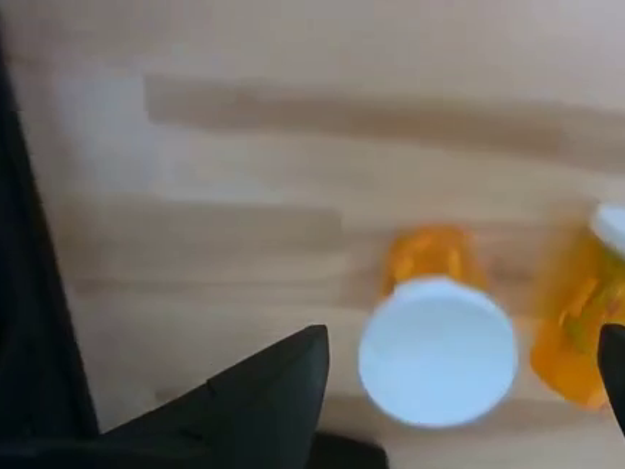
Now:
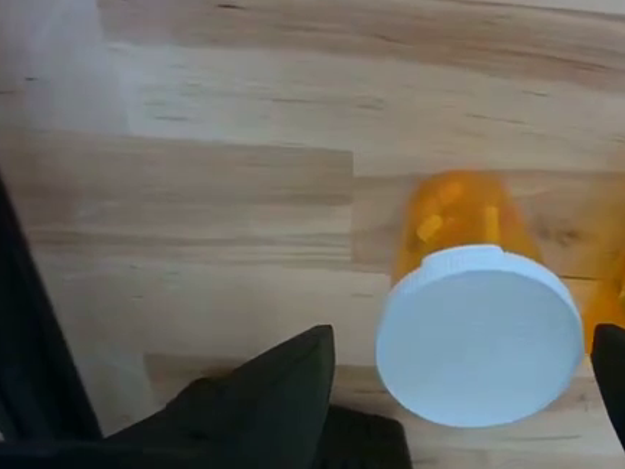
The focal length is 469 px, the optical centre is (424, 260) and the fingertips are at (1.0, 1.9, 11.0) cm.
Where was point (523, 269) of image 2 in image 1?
[467, 296]
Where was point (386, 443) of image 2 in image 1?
[370, 463]
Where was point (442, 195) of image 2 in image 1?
[414, 244]
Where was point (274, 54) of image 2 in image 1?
[284, 134]
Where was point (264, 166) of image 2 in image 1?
[269, 222]
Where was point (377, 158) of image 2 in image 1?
[362, 216]
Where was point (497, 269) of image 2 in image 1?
[448, 295]
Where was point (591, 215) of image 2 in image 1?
[532, 260]
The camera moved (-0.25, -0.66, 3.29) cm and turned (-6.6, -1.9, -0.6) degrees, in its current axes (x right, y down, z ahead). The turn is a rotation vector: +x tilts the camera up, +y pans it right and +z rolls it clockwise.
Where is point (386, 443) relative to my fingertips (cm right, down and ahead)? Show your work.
Match in image 1: (370, 463)
Lens distortion: small
Without the rotation = (370, 463) rotated by (6.6, 1.9, 0.6) degrees = (386, 401)
Parallax in y = 401 - 443 = -42 px
Pixels from centre = 401 - 260 = 141 px
Depth = (focal length · move down - pixels from centre · move ahead) / parallax = (469 · (-0.66) - 141 · 3.29) / (-42) = (-309.54 - 463.89) / (-42) = -773.43 / (-42) = 18.4 cm
Right of the camera = (x - centre x) · depth / focal length = (386 - 424) · 18.4 / 469 = -1.5 cm
Down from the camera = (y - centre y) · depth / focal length = (443 - 260) · 18.4 / 469 = 7.2 cm
From the fingertips = (right, down, depth) - fingertips = (-1.5, 7.2, 18.4) - (1.0, 1.9, 11.0) = (-2.5, 5.3, 7.4) cm
Is that point where the fingertips would close? no
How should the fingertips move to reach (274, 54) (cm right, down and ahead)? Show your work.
Match in image 1: (284, 134)
Lens distortion: small
Without the rotation = (284, 134) rotated by (6.6, 1.9, 0.6) degrees = (297, 74)
Parallax in x = 297 - 274 = 23 px
Pixels from centre = 297 - 424 = -127 px
Depth = (focal length · move right - pixels from centre · move ahead) / parallax = (469 · (-0.25) - (-127) · 3.29) / 23 = (-117.25 - (-417.83)) / 23 = 300.58 / 23 = 13.1 cm
Right of the camera = (x - centre x) · depth / focal length = (274 - 424) · 13.1 / 469 = -4.2 cm
Down from the camera = (y - centre y) · depth / focal length = (54 - 260) · 13.1 / 469 = -5.8 cm
From the fingertips = (right, down, depth) - fingertips = (-4.2, -5.8, 13.1) - (1.0, 1.9, 11.0) = (-5.2, -7.7, 2.1) cm
Is that point where the fingertips would close? no
